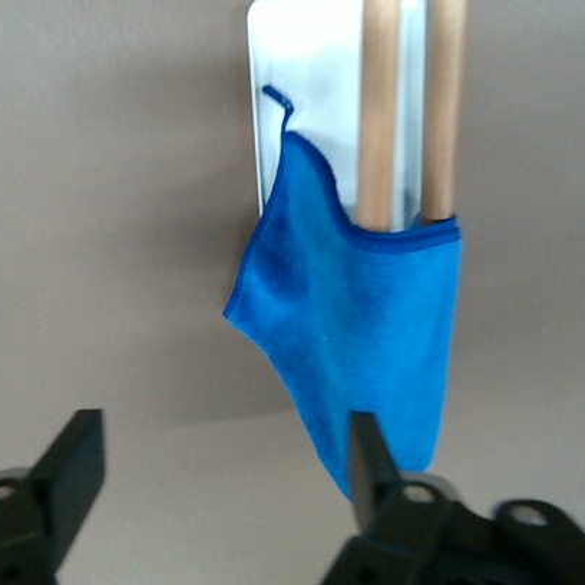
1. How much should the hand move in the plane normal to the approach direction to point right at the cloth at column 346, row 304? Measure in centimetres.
You'd move 5.2 centimetres right and 2.5 centimetres up.
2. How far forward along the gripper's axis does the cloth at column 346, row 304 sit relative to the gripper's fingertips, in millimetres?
I'd say 110 millimetres.
